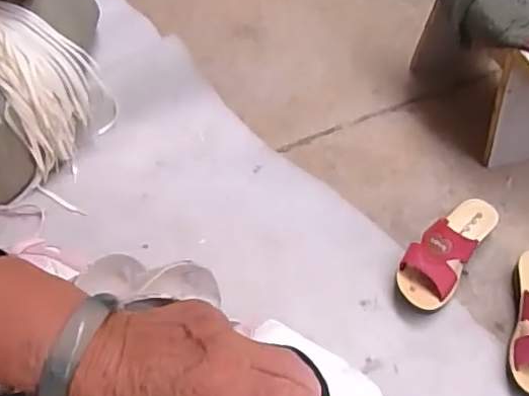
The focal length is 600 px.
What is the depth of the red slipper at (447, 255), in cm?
89.6
